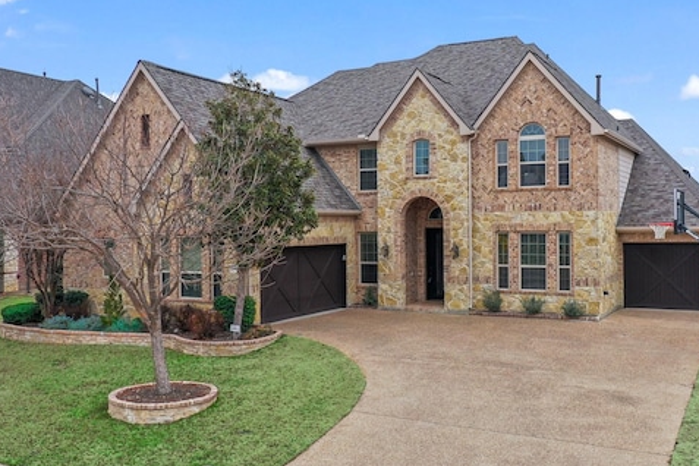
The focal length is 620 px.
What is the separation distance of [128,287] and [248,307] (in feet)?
21.0

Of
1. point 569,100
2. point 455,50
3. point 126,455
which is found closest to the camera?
point 126,455

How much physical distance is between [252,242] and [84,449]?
7.00 m

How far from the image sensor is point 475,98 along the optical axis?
22241mm

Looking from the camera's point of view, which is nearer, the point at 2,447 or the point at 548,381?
the point at 2,447

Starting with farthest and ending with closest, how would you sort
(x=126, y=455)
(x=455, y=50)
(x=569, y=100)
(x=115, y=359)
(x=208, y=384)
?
(x=455, y=50) > (x=569, y=100) > (x=115, y=359) > (x=208, y=384) > (x=126, y=455)

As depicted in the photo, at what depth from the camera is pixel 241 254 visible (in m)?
15.0

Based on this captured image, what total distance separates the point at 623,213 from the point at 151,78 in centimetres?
1621

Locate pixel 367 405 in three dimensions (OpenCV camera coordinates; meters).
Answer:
(0.31, 2.93, 10.63)

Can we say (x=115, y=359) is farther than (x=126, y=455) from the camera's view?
Yes

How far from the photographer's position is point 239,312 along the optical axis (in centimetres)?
1580

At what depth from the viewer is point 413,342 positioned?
15.8 m

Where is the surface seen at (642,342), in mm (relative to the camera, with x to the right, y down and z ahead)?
(7379, 2747, 15346)

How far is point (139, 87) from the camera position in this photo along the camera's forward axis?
19.5 m

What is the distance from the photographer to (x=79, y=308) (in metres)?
20.2

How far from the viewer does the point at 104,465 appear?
8.75 m

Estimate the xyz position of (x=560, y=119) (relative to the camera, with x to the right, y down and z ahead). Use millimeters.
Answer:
(6567, -3535, 19035)

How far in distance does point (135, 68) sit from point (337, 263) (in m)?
9.05

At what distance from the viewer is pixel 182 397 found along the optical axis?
35.5ft

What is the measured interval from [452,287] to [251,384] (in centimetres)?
1008

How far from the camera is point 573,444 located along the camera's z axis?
28.3ft

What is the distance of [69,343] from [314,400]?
876 centimetres

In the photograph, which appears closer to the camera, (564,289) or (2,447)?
(2,447)
